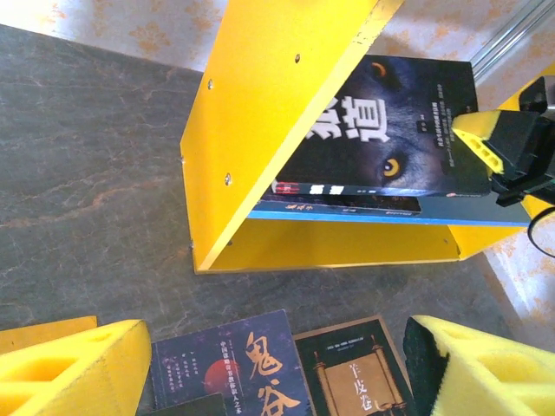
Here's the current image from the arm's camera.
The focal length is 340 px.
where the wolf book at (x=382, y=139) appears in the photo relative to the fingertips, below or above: above
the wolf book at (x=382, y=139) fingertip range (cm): 26.8
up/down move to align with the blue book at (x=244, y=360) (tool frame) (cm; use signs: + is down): 21.9
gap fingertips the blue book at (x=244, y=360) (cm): 28.3
